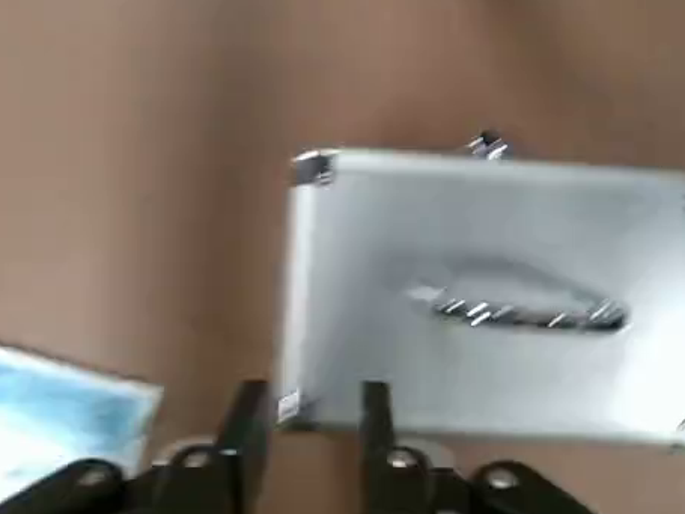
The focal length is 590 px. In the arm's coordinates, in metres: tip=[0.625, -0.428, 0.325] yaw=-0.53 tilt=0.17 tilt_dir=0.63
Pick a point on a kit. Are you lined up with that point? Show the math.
Kit: pixel (503, 290)
Where the gripper would land: (316, 317)
Offset right in the picture: about 0.113 m
Offset up in the picture: about 0.016 m
Picture right, in the arm's axes = (cos(yaw), sin(yaw)) = (cos(-0.53), sin(-0.53)) = (0.863, -0.506)
Picture up, in the arm's axes = (-sin(yaw), cos(yaw)) = (0.506, 0.863)
Move = offset right * picture right + offset up * picture up = 0.113 * (0.863, -0.506) + 0.016 * (0.506, 0.863) = (0.106, -0.043) m
New position = tip + move = (0.625, -0.428) + (0.106, -0.043) = (0.731, -0.471) m
Length of the move = sqrt(0.106^2 + (-0.043)^2) = 0.114 m
Lined up (within 0.02 m)? 0.114 >= 0.02, so no
